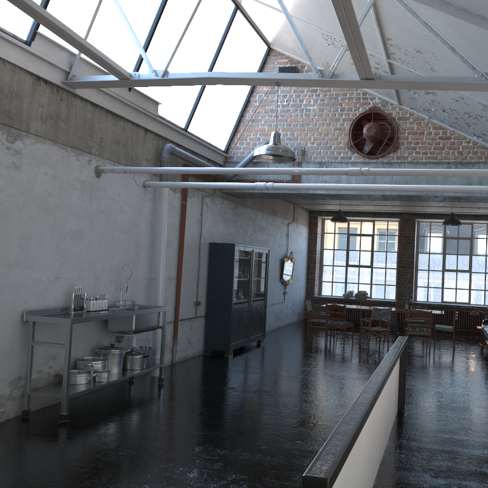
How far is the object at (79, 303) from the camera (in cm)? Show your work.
Endpoints: (73, 292), (73, 313)
Physical size ~ 27.1 cm
Size in pixels = 313 - 292 = 21 px
Focal length ~ 560 px
Distance = focal length * physical size / size in pixels = 560 * 27.1 / 21 = 722.7 cm
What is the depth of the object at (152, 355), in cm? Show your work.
Endpoints: (152, 346), (151, 367)
Physical size ~ 31.8 cm
Size in pixels = sqrt((152 - 151)**2 + (367 - 346)**2) = 21 px
Distance = focal length * physical size / size in pixels = 560 * 31.8 / 21 = 848.0 cm
